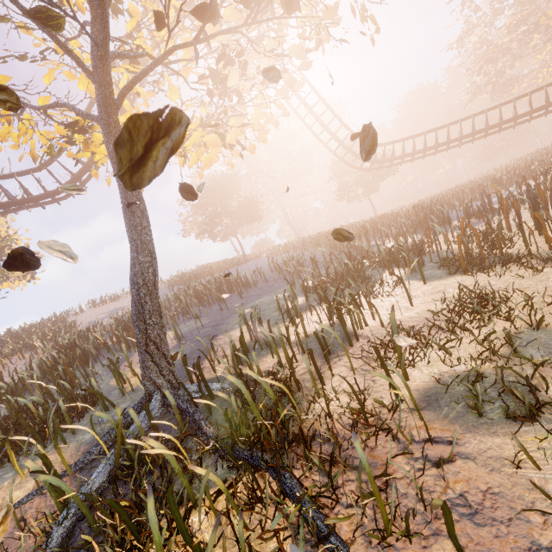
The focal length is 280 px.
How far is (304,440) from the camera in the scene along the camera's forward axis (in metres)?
3.27

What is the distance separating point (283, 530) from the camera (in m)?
2.47

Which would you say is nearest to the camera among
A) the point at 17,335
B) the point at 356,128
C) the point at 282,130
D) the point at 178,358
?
the point at 178,358

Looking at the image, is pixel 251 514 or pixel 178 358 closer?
pixel 251 514

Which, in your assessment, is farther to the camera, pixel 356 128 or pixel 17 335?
pixel 356 128

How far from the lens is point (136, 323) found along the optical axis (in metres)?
4.98

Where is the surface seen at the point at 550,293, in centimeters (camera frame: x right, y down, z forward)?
(478, 31, 480)

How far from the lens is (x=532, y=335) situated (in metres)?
3.93

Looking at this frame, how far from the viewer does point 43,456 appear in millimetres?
4066

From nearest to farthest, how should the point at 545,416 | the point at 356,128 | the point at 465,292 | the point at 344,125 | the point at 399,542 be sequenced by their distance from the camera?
the point at 399,542 → the point at 545,416 → the point at 465,292 → the point at 344,125 → the point at 356,128

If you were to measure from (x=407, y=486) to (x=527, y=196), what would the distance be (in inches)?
413

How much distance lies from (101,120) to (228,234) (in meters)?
34.1

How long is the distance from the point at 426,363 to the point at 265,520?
9.86 feet

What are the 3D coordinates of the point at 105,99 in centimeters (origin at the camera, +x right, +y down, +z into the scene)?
(-298, -308, 482)

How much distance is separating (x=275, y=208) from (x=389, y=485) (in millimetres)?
60864

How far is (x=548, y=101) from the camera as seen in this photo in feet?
66.1

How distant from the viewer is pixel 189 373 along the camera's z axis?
567cm

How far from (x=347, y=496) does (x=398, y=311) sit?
4520 mm

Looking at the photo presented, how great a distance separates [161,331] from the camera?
17.2 feet

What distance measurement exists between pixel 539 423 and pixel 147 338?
540 cm

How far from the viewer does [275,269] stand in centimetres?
1695

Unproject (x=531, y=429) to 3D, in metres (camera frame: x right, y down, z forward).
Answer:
(2.41, 1.45, 2.60)

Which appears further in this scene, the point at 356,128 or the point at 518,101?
the point at 356,128
